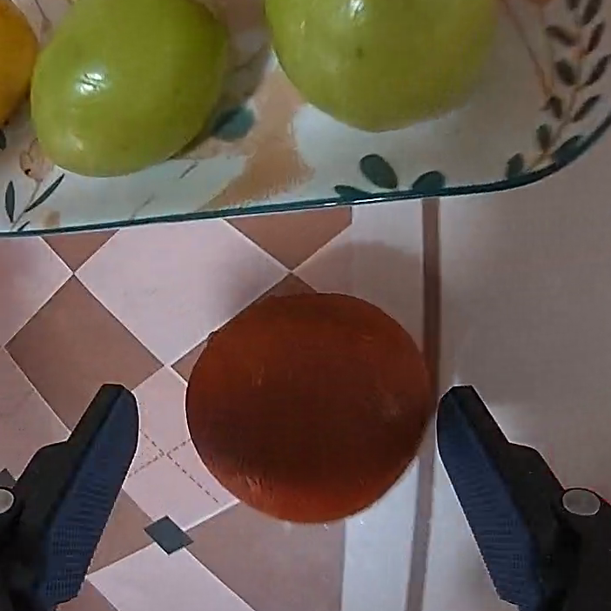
**Question:** If arms enter from the left and right edges of the photo and the nearer arm always does the grasp, should the right arm take the patterned oval plate at <591, 3>?
**Answer:** yes

**Question:** Would nudging the camera rightward bring the patterned oval plate at <591, 3> closer to the middle of the view?
**Answer:** yes

